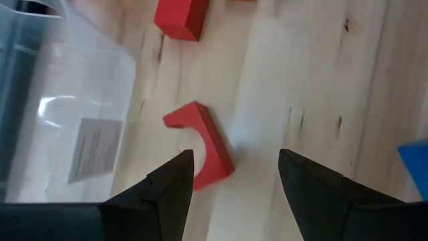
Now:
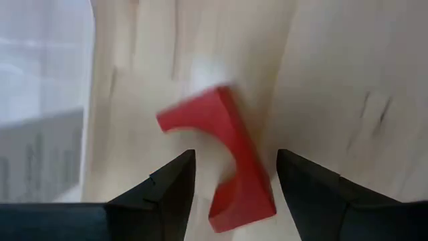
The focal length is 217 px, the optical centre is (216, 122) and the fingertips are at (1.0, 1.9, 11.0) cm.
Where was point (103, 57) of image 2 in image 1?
[138, 92]
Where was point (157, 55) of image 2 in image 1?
[168, 90]
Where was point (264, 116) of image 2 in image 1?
[229, 122]
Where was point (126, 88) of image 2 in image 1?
[149, 108]
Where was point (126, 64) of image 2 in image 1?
[150, 95]
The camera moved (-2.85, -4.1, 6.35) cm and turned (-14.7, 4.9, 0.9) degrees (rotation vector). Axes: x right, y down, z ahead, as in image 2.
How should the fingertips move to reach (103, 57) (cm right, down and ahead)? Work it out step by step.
Match in image 1: (138, 92)
Lens distortion: small
Corrected for the turn = (138, 92) rotated by (14.7, -4.9, -0.9) degrees = (109, 31)
Shift in y = 31 - 57 = -26 px
Pixels from centre = 31 - 122 = -91 px
Depth = (focal length * move down - pixels from centre * move ahead) / shift = (217 * (-4.1) - (-91) * 6.35) / (-26) = (-889.7 - (-577.85)) / (-26) = -311.85 / (-26) = 12.0 cm
Right of the camera = (x - centre x) * depth / focal length = (103 - 216) * 12.0 / 217 = -6.2 cm
Down from the camera = (y - centre y) * depth / focal length = (57 - 122) * 12.0 / 217 = -3.6 cm
From the fingertips = (right, down, depth) - fingertips = (-6.2, -3.6, 12.0) - (1.0, 1.9, 11.0) = (-7.2, -5.5, 1.0) cm
Between the fingers? no
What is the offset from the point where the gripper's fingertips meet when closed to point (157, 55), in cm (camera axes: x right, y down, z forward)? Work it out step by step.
Match in image 1: (168, 90)
Lens distortion: small
Corrected for the turn = (168, 90) rotated by (14.7, -4.9, -0.9) degrees = (142, 29)
Shift in y = 29 - 55 = -26 px
Pixels from centre = 29 - 122 = -93 px
Depth = (focal length * move down - pixels from centre * move ahead) / shift = (217 * (-4.1) - (-93) * 6.35) / (-26) = (-889.7 - (-590.55)) / (-26) = -299.15 / (-26) = 11.5 cm
Right of the camera = (x - centre x) * depth / focal length = (157 - 216) * 11.5 / 217 = -3.1 cm
Down from the camera = (y - centre y) * depth / focal length = (55 - 122) * 11.5 / 217 = -3.6 cm
From the fingertips = (right, down, depth) - fingertips = (-3.1, -3.6, 11.5) - (1.0, 1.9, 11.0) = (-4.1, -5.5, 0.5) cm
Between the fingers? no
